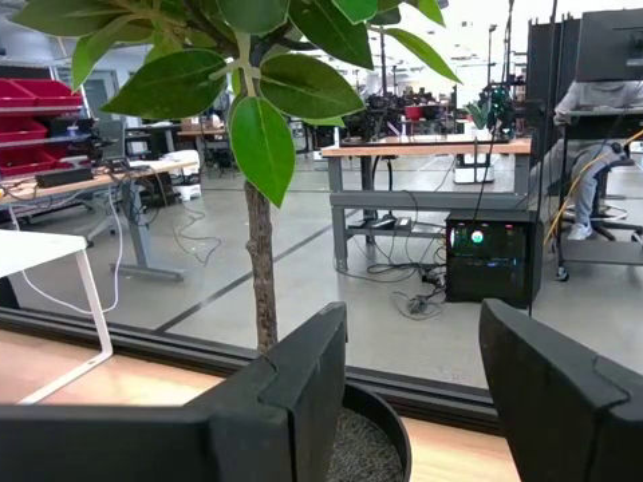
[INFO] shift to point the fingers at the plant pot at (x=373, y=459): left 0.8 centimetres, then down 12.5 centimetres
[INFO] lateral correction for the potted plant at (x=239, y=40): left
[INFO] the plant pot at (x=373, y=459) along-axis offset from the gripper tips: 7.2 centimetres
[INFO] fingertips to the potted plant at (x=239, y=40) along approach axis: 4.6 centimetres
